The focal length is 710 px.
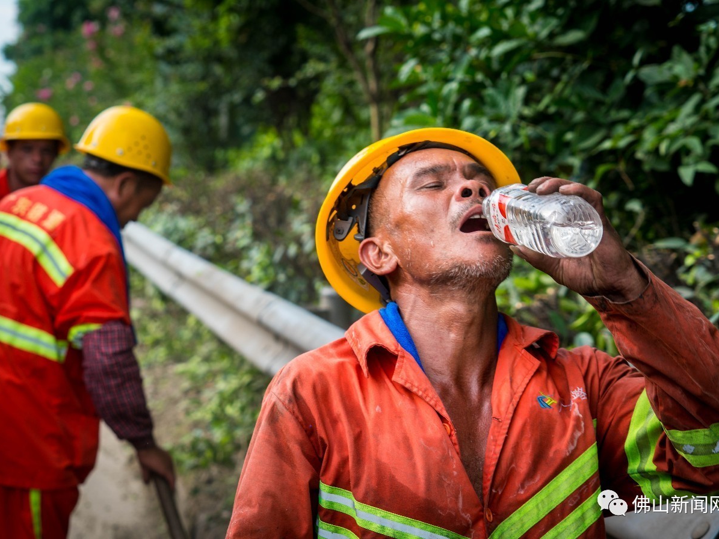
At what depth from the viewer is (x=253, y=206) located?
20.7 ft

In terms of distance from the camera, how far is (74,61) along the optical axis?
19.1 metres

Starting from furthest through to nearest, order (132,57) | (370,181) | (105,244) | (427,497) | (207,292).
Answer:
(132,57)
(207,292)
(105,244)
(370,181)
(427,497)

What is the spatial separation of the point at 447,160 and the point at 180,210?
20.4 ft

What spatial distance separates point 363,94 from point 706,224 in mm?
5224

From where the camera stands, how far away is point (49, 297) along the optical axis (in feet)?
10.6

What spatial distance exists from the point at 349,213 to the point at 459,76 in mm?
1305

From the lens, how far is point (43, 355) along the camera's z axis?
3.23 metres

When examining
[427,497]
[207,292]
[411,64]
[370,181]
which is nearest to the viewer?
[427,497]

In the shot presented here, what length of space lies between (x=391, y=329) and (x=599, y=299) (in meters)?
0.65

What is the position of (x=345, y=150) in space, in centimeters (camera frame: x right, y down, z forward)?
(-17, -141, 841)

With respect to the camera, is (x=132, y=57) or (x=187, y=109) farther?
(x=132, y=57)

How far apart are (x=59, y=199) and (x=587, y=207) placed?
2599mm

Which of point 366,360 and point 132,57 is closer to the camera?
point 366,360

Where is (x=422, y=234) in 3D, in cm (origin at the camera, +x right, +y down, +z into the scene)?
(20, -11, 230)

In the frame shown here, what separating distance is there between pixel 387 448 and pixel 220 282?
2802 millimetres

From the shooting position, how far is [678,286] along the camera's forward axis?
10.3 ft

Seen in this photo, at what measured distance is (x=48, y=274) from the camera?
322cm

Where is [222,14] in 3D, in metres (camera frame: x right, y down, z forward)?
(-1.69, -3.15, 8.83)

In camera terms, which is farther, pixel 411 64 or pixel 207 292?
pixel 207 292

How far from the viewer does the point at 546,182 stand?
5.89 feet

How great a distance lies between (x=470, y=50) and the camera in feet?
12.3

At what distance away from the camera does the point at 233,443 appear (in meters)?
4.62
